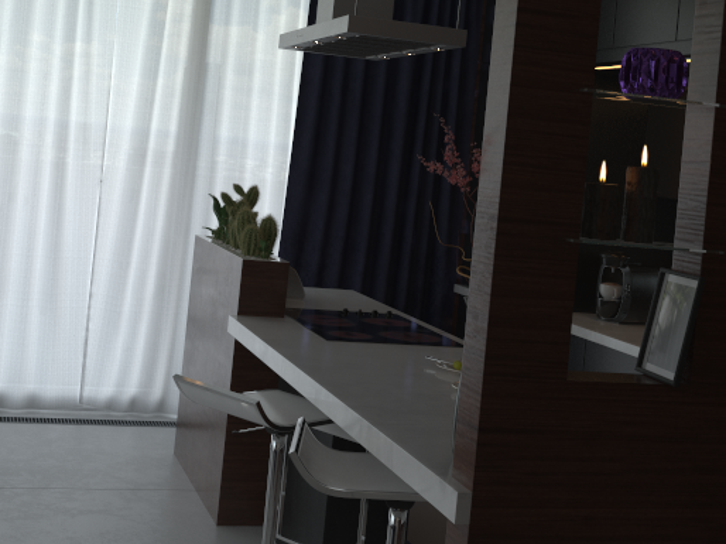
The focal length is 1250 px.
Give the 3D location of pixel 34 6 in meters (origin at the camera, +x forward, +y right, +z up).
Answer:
(5.92, -1.59, 1.28)

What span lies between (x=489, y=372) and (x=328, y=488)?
1.98ft

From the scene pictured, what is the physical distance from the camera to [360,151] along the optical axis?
6.44 meters

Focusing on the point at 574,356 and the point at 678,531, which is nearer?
the point at 678,531

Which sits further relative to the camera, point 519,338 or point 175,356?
point 175,356

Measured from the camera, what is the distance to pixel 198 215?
625cm

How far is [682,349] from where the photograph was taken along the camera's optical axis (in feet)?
8.17

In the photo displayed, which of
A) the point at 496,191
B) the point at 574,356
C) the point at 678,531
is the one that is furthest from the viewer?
the point at 574,356

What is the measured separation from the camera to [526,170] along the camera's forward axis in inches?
93.9

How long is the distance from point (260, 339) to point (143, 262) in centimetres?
228

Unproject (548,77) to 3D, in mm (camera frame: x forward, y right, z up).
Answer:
(2378, 358, 375)

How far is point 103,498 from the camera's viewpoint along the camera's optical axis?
15.9 feet

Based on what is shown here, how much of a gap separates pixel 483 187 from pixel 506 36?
0.30 m

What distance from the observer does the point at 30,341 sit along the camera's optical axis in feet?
20.0

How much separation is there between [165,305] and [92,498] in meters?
1.56

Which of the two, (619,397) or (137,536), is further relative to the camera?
(137,536)

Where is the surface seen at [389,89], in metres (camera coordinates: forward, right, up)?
(6.46, 0.14, 0.95)

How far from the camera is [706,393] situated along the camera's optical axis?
2557 mm

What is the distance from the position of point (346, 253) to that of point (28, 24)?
1.96 meters

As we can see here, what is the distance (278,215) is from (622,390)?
3.97m

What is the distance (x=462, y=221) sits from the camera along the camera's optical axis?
6621 mm

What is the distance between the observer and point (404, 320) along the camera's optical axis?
486 cm

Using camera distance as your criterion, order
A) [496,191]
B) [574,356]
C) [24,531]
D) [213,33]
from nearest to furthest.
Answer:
[496,191] → [24,531] → [574,356] → [213,33]
